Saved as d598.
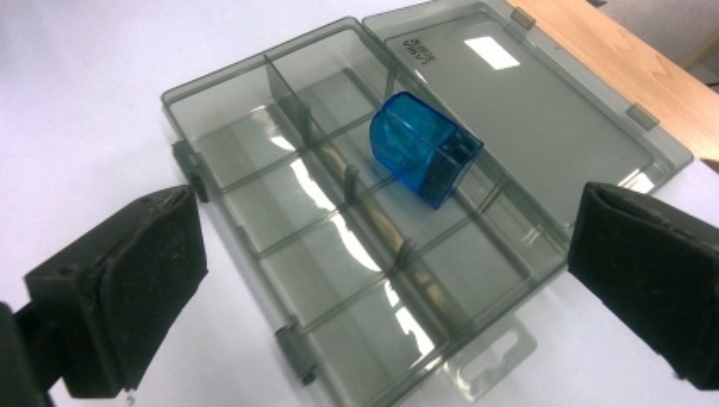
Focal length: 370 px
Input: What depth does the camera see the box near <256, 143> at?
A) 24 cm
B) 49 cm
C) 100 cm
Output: A
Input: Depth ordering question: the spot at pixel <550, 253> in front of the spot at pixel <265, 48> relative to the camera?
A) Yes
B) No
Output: A
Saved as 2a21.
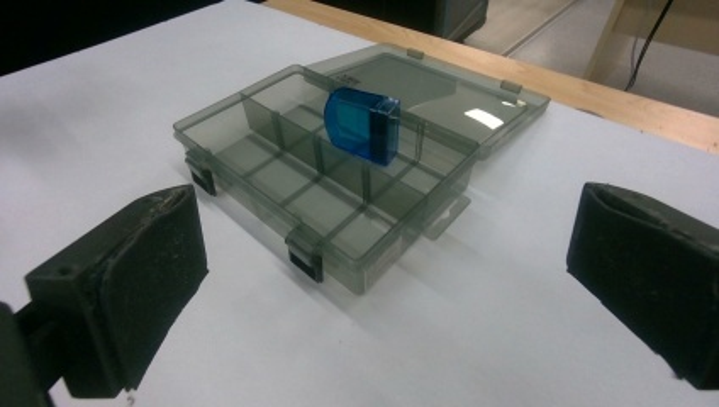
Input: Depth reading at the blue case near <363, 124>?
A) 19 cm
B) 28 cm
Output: B
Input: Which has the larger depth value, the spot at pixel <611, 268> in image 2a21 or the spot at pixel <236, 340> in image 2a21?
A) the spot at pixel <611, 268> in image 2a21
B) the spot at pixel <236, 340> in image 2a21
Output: B
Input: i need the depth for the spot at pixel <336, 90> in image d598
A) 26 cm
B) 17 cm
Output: A
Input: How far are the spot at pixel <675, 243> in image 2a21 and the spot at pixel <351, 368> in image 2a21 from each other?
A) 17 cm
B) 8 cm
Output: A
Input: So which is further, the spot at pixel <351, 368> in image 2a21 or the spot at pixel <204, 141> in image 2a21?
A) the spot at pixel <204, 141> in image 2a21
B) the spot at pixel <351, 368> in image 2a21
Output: A
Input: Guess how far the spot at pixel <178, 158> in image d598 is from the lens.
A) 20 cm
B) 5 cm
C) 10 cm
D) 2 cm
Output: A
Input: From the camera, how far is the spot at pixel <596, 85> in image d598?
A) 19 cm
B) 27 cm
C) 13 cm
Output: B
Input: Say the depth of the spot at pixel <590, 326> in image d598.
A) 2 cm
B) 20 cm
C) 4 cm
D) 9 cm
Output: B
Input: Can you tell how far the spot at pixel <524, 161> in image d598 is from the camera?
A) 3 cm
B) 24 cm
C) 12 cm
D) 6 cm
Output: B
